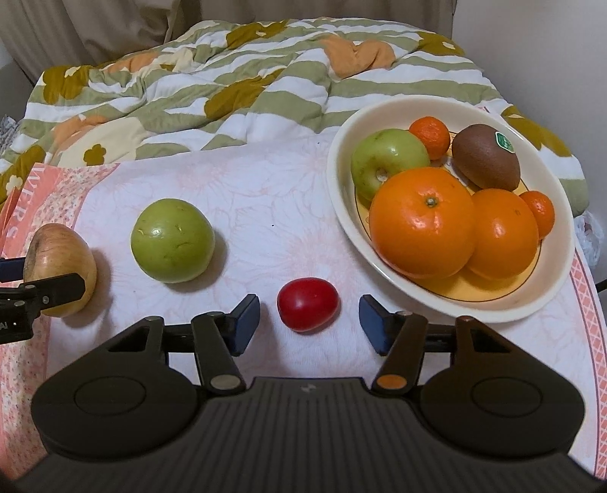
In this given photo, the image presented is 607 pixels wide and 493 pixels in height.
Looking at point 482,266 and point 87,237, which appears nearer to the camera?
point 482,266

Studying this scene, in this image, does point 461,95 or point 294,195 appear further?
point 461,95

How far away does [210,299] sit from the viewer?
0.574 ft

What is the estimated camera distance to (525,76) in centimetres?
57.7

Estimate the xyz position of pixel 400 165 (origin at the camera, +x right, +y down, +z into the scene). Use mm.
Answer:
(55, -41, 159)

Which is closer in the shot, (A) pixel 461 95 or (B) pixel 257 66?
(A) pixel 461 95

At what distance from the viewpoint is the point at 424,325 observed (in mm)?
85

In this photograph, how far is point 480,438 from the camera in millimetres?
34

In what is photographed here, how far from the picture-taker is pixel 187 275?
0.535 ft

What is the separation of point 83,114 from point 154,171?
2.297ft

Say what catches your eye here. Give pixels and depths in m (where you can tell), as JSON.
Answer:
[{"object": "cream bowl", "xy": [562, 273]}, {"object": "small red tomato-like fruit", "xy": [307, 309], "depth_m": 0.149}]

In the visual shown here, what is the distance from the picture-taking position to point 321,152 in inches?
9.27

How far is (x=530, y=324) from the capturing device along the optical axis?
14.6 cm

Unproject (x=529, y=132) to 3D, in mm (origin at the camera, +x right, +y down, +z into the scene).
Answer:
(392, -179, 361)

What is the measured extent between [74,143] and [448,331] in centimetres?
85.5

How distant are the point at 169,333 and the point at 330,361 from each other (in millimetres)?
99

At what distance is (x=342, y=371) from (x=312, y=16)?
4.350ft

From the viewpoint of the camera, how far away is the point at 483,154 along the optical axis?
0.176 metres
